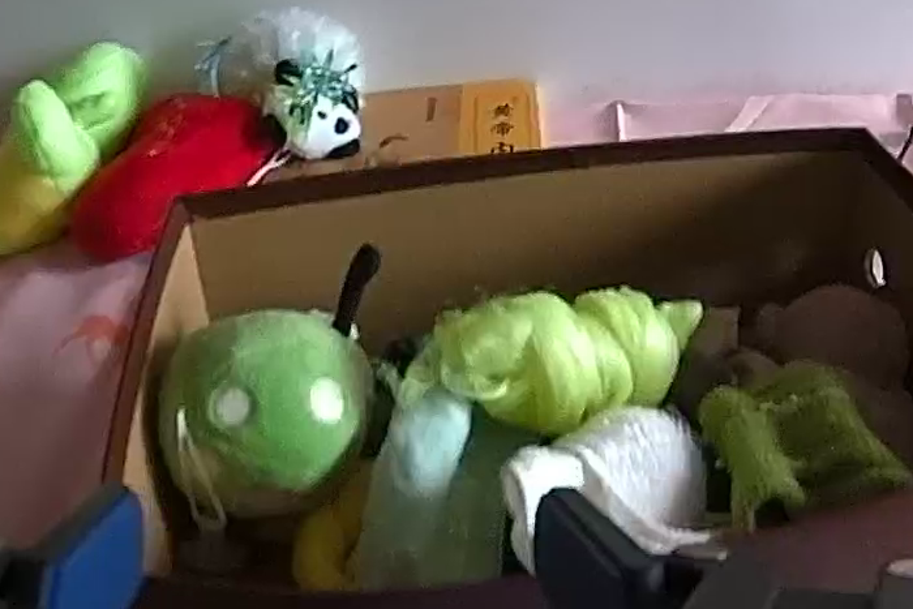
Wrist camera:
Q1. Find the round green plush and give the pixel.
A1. (268, 414)

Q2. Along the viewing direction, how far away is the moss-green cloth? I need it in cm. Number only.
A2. 30.2

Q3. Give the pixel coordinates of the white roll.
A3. (633, 466)

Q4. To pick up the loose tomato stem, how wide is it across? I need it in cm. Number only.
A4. Can't see any loose tomato stem.

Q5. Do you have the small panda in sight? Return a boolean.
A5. True

